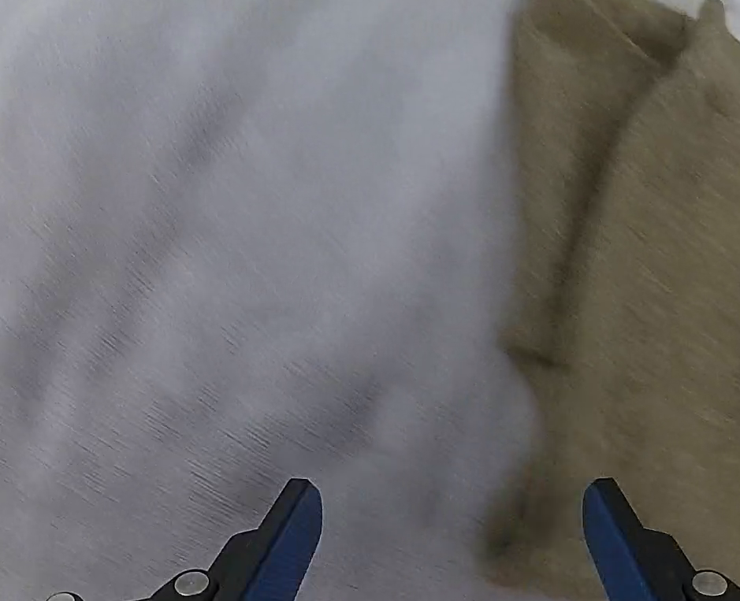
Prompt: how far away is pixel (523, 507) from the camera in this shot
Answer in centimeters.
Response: 14.4 cm

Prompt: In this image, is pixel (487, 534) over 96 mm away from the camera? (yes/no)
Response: Yes

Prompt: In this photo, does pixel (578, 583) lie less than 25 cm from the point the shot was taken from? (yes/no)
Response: Yes

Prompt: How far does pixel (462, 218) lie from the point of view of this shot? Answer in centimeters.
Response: 15.8 cm

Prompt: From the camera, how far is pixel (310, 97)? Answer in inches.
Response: 6.3 in

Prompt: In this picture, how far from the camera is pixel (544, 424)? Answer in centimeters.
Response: 14.9 cm

